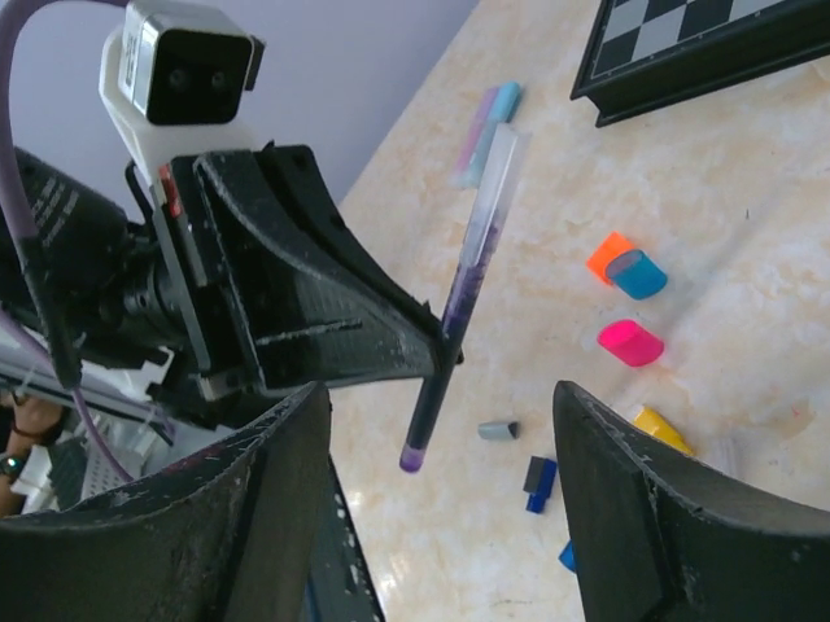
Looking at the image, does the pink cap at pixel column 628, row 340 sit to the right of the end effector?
yes
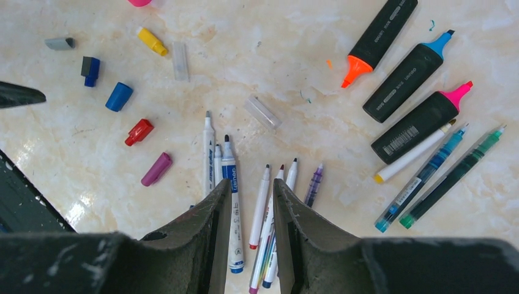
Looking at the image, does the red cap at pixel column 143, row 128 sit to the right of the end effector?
no
